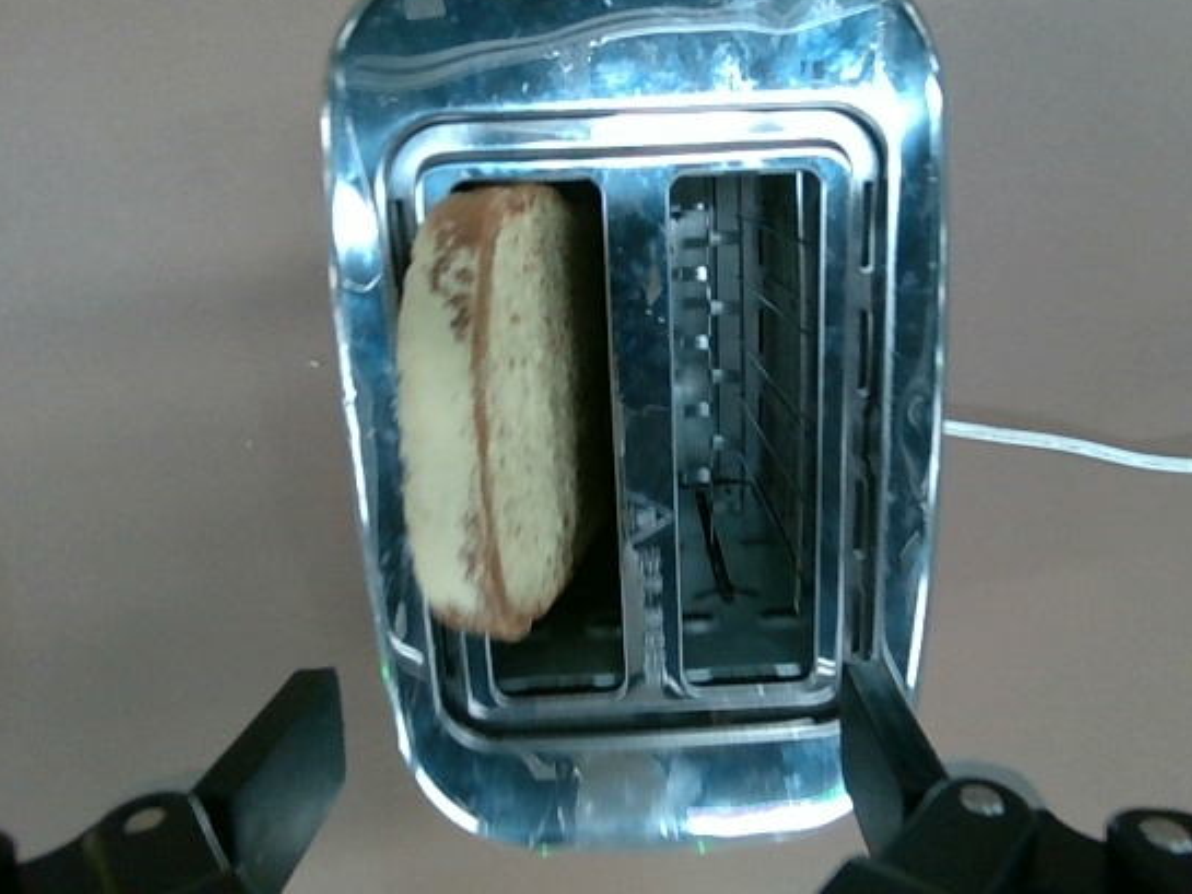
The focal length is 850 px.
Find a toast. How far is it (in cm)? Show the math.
Pixel: (501, 403)
Opposite edges: (495, 187), (511, 642)
Span in pixels = √((511 - 495)² + (642 - 187)²) = 455 px
Real span ≈ 10.0 cm
Depth = focal length · real span / span in pixels = 850 · 10.0 / 455 = 18.7 cm
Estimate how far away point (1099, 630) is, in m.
0.434
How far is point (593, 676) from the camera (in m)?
0.235
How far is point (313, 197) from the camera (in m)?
0.371
